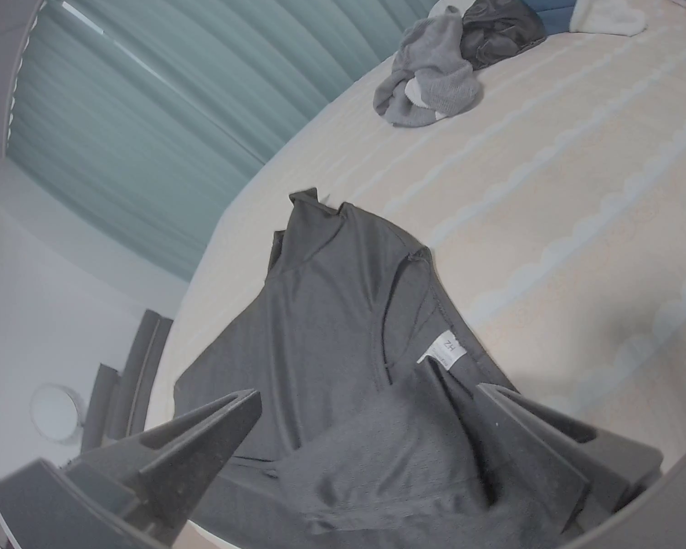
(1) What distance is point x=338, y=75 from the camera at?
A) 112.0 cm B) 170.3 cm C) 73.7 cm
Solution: A
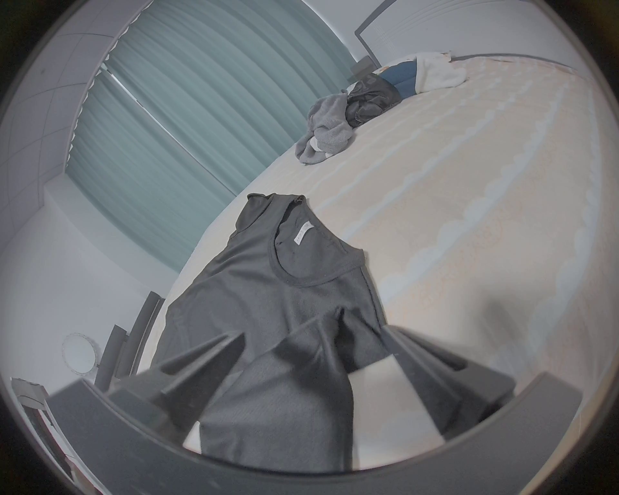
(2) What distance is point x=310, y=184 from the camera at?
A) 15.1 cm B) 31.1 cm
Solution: B
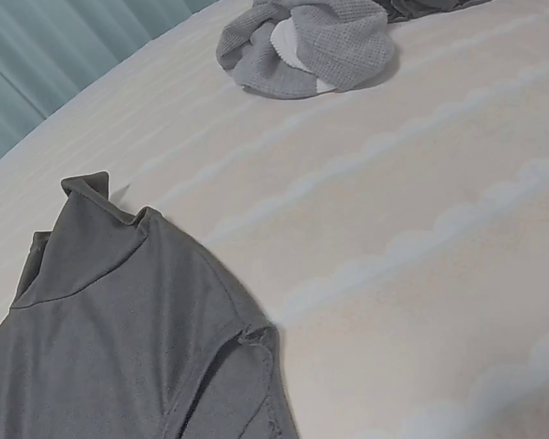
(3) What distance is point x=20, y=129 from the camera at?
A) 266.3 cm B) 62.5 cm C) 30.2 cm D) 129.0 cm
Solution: D
